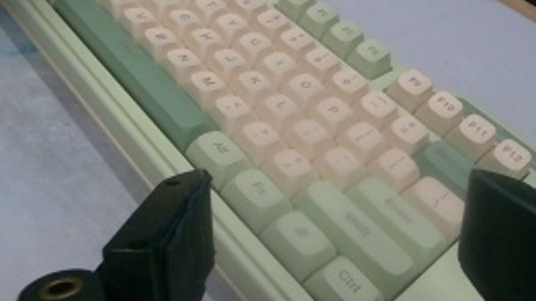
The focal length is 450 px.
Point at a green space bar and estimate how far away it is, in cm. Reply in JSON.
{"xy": [168, 105], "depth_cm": 18.1}
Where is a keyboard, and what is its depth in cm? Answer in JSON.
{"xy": [232, 80], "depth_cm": 20.1}
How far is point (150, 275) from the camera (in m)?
0.07
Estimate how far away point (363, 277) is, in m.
0.15
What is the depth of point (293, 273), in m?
0.15
